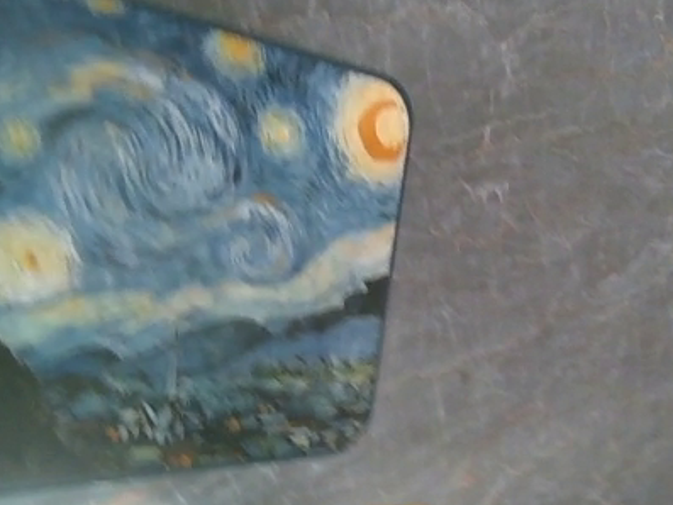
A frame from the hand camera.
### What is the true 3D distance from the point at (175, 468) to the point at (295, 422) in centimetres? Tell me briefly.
Close to 4.0 cm.

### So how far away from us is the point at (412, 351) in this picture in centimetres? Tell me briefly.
Roughly 33.8 cm from the viewpoint.

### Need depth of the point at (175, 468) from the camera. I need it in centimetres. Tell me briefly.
19.6 cm.

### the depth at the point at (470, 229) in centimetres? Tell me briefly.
Depth: 35.0 cm.

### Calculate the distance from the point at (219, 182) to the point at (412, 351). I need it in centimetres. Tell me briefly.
roughly 17.7 cm

